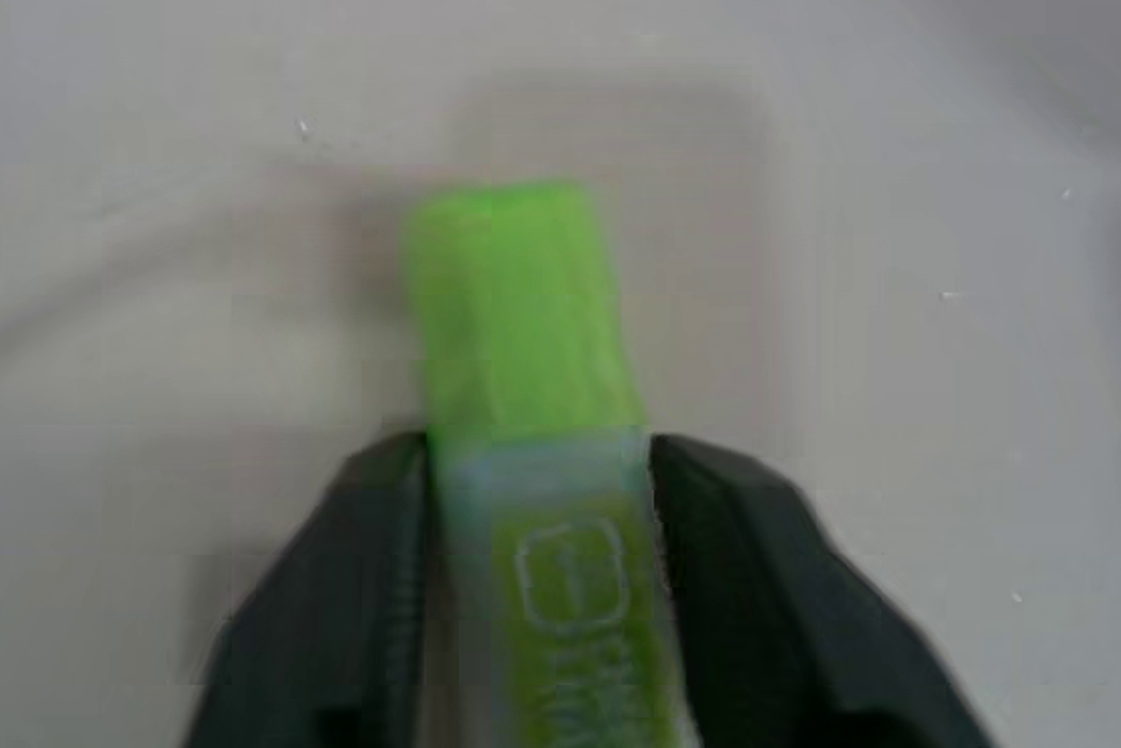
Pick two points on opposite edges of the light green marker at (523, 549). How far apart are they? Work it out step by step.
Physical size: about 2.4 cm
Endpoints: (450, 564), (655, 523)
Apparent size = sqrt((655 - 450)^2 + (564 - 523)^2) = 209 px
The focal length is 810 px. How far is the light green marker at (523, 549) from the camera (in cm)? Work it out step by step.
Distance from the camera = focal length * physical size / apparent size = 810 * 2.4 / 209 = 9.3 cm
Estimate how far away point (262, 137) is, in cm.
10.9
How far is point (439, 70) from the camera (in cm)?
11.3
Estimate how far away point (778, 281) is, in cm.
11.2
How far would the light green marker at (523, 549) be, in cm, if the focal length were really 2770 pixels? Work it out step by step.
Distance from the camera = focal length * physical size / apparent size = 2770 * 2.4 / 209 = 31.8 cm
